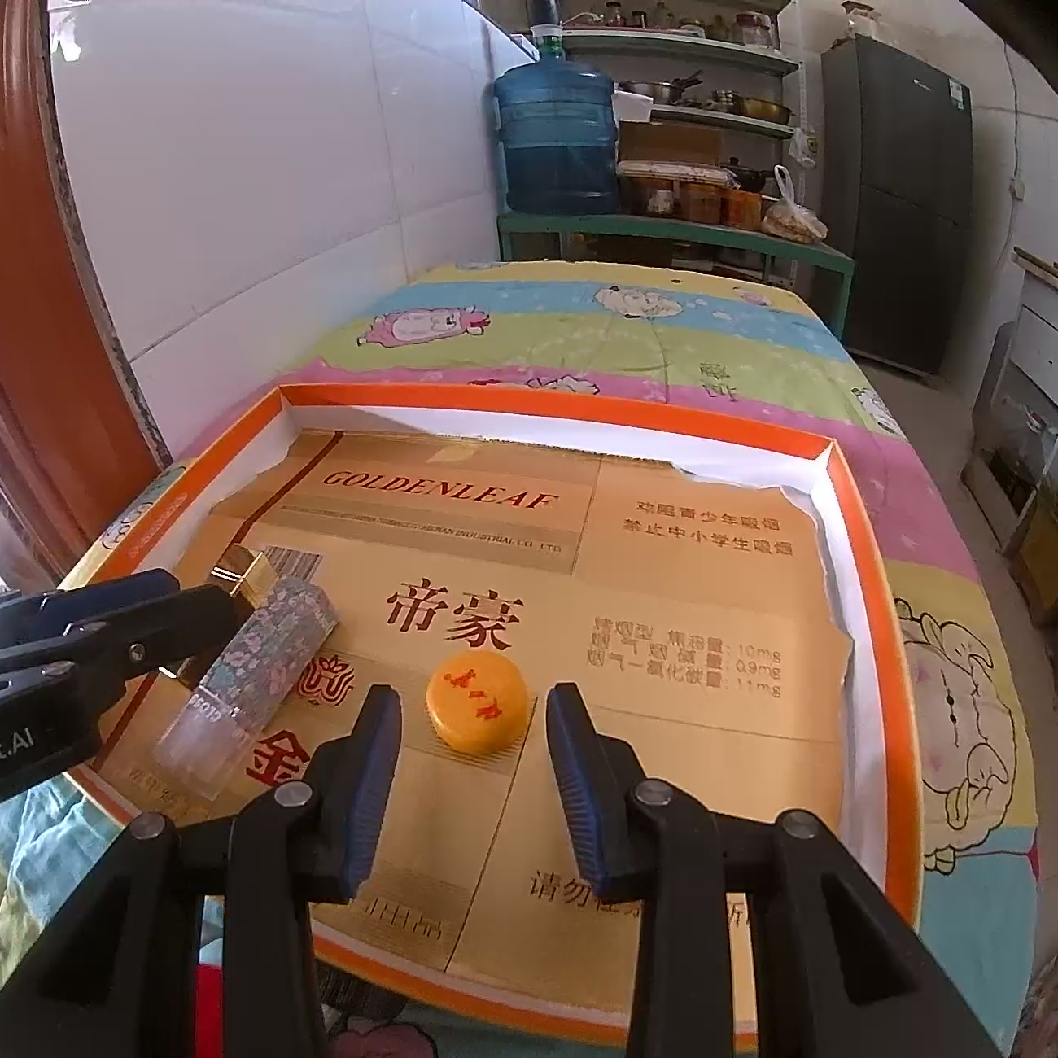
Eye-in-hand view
Input: If arms enter from the left and right edges of the photo and the nearer arm always does the grasp, should the right arm take the floral box at x=264, y=657?
Output: No.
Input: Would turning the camera right swing it away from or toward the floral box at x=264, y=657?
Output: Away from.
